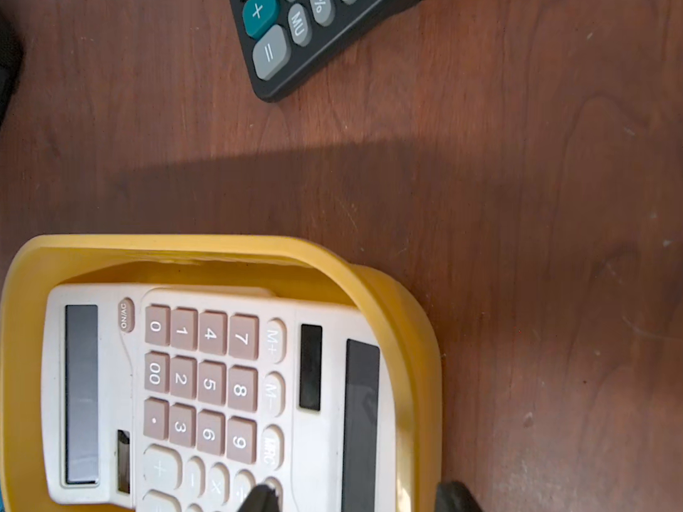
If you cut the picture in two and binned the half with the white calculator located at <212, 390>, which half, right or left, did you bin? left
Suppose the lens faces north horizontally: is the white calculator located at <212, 390> more to the east or west of the image centre? west
